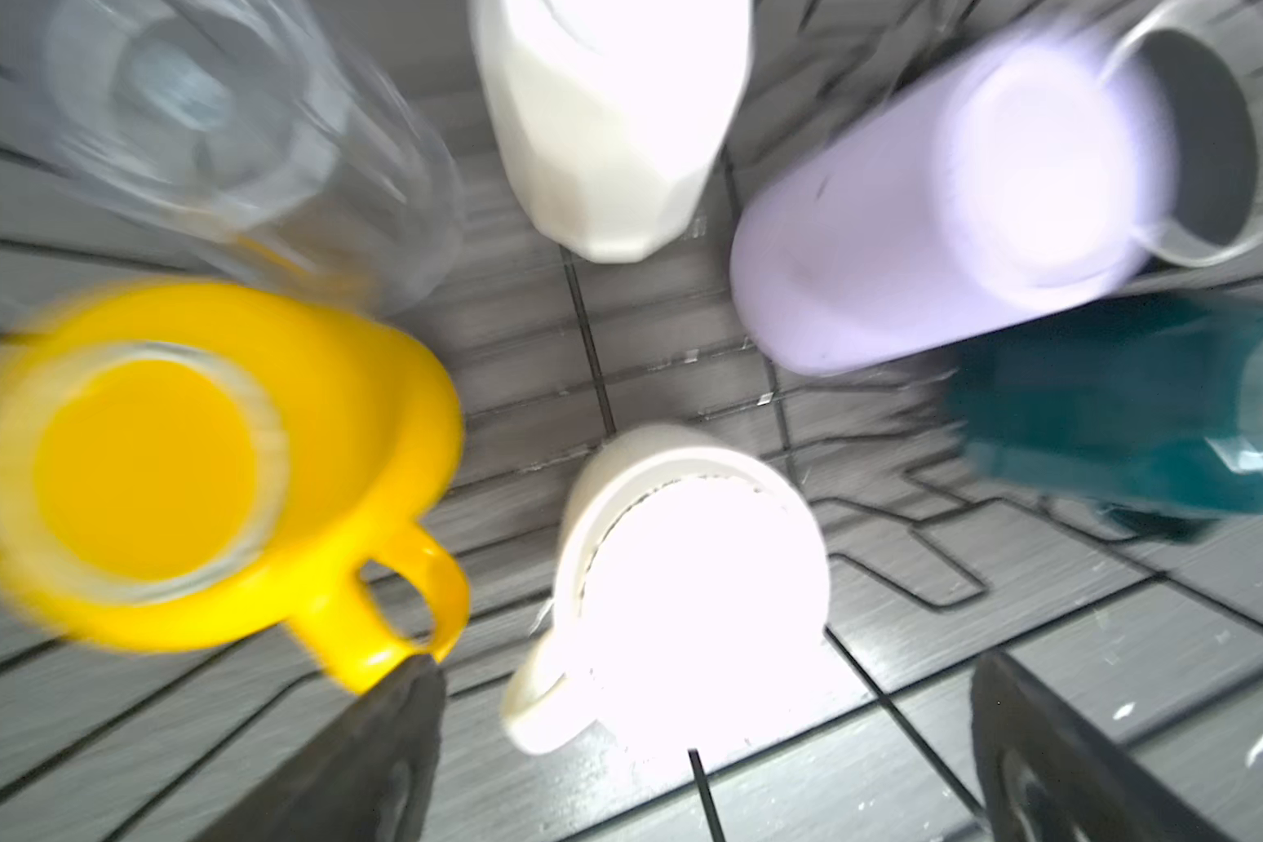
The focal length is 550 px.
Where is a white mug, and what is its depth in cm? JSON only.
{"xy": [689, 596], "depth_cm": 15.1}
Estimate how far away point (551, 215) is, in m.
0.187
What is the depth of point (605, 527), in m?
0.148
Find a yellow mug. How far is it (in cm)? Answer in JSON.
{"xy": [216, 436], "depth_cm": 11.2}
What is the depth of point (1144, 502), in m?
0.187
